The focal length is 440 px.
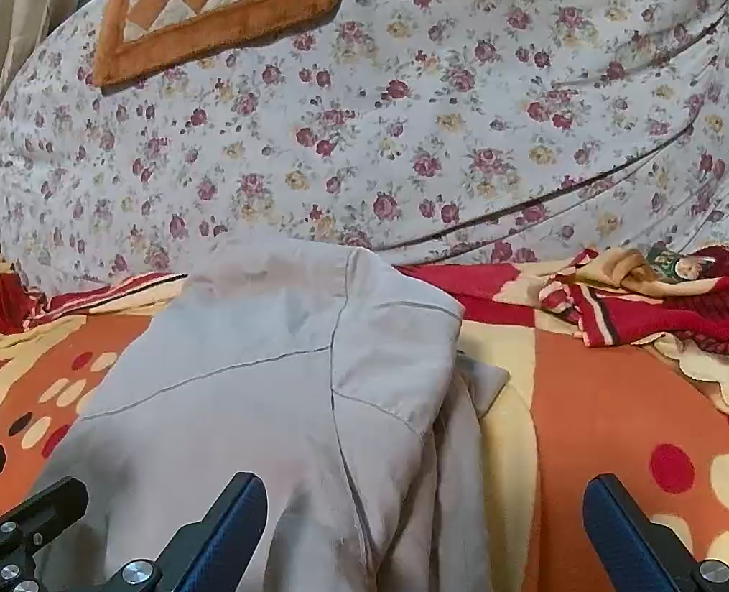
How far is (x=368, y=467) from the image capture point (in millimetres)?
143

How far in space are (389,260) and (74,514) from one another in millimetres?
388

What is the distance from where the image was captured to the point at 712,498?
0.515 feet

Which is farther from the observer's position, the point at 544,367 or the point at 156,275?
the point at 156,275

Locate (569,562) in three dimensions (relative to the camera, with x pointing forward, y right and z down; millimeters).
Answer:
(149, 86, 112)

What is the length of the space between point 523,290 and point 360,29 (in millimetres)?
357

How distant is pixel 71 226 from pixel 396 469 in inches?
25.85

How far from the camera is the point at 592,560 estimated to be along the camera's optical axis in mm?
147

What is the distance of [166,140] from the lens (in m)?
0.54

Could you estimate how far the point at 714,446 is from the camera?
18.7 centimetres

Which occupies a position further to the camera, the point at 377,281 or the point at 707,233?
the point at 707,233

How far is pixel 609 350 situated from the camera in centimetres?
28.6

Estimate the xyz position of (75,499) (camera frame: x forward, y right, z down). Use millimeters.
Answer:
(131, -115, 72)

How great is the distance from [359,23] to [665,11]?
37.6 cm

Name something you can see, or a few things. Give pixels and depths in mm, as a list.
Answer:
- orange checkered mat (221, 2): 473 mm

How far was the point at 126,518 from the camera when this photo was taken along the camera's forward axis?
0.455 ft

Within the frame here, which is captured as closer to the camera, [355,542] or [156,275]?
[355,542]

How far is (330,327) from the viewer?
0.710 ft
